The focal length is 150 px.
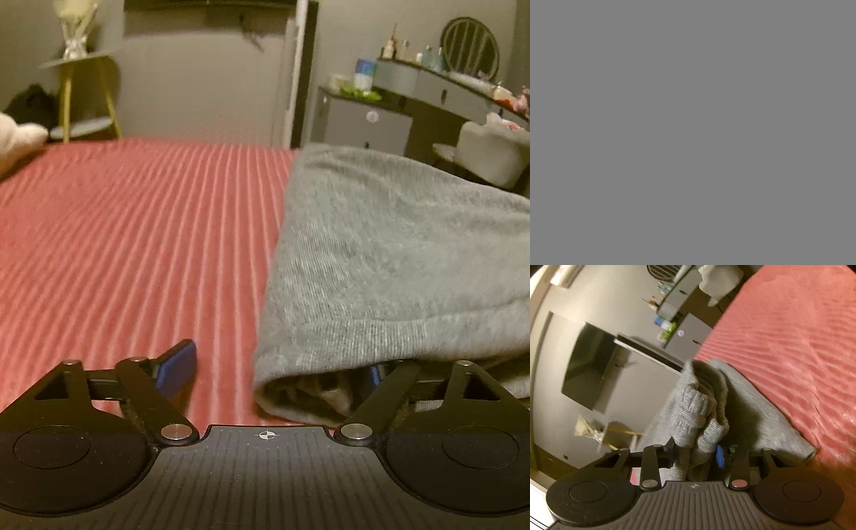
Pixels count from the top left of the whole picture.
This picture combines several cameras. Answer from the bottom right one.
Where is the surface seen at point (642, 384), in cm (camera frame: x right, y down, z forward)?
(-65.8, -22.7, 178.5)

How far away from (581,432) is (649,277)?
195.8cm

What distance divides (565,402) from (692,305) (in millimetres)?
1945

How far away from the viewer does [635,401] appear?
1847 mm

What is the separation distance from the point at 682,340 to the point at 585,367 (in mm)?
1194

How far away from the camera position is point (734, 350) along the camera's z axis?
11.72 inches

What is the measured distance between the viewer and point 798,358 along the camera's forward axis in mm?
154

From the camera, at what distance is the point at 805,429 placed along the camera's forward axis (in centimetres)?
11.6

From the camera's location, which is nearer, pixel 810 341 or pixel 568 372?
pixel 810 341

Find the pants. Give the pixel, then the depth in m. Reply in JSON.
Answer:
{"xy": [693, 412], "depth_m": 0.114}

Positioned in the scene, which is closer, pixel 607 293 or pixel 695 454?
pixel 695 454

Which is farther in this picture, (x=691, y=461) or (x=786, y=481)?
(x=691, y=461)

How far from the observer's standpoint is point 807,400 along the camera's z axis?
0.13m

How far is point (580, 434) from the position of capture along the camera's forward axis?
1.47 meters

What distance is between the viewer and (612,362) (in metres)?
1.57

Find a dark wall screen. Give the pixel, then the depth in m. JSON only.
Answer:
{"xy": [589, 375], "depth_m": 1.466}

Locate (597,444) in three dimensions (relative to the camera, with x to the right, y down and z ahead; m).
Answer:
(-1.427, 0.600, 1.818)

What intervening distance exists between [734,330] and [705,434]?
30.7 cm

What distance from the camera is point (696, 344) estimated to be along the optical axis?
1.33 meters
